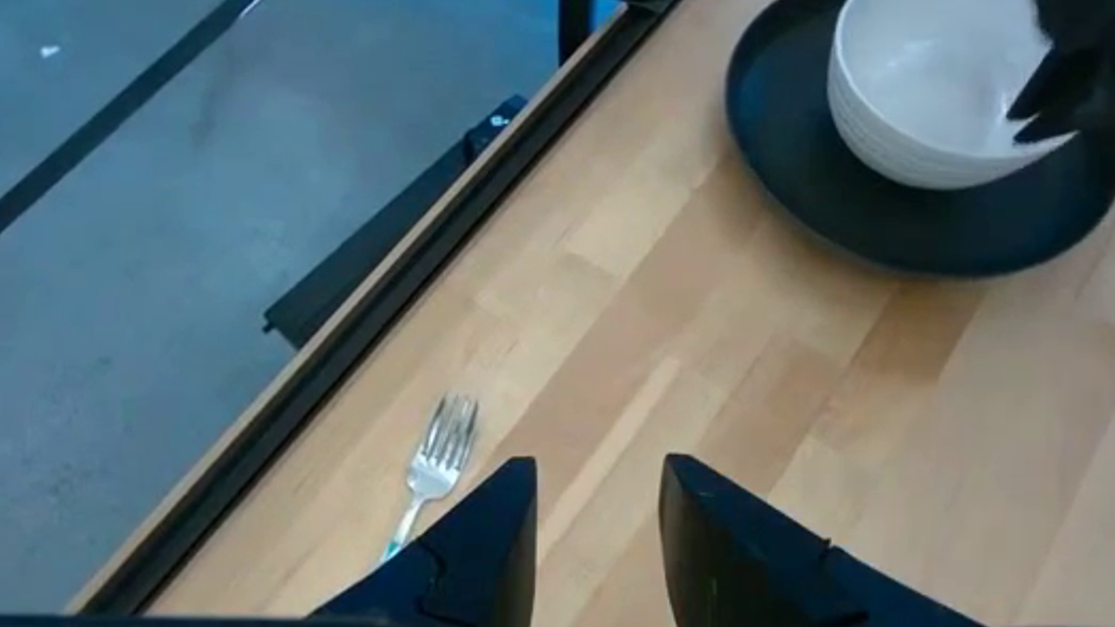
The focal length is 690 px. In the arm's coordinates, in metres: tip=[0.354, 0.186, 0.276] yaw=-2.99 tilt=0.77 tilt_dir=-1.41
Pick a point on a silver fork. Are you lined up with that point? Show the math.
Silver fork: at (433, 455)
Spot straight below the gripper: (565, 624)
Gap right in the picture ≈ -0.074 m
Gap up in the picture ≈ 0.091 m
Picture right, in the arm's axes = (cos(yaw), sin(yaw)) = (cos(-2.99), sin(-2.99)) = (-0.989, -0.151)
Picture up, in the arm's axes = (-sin(yaw), cos(yaw)) = (0.151, -0.989)
Move = gap right * picture right + gap up * picture up = -0.074 * (-0.989, -0.151) + 0.091 * (0.151, -0.989) = (0.087, -0.079) m
Goal = tip + move = (0.354, 0.186) + (0.087, -0.079) = (0.441, 0.107) m
Distance to move = sqrt(0.087^2 + (-0.079)^2) = 0.118 m
Lined up (within 0.02 m)? 0.118 >= 0.02, so no
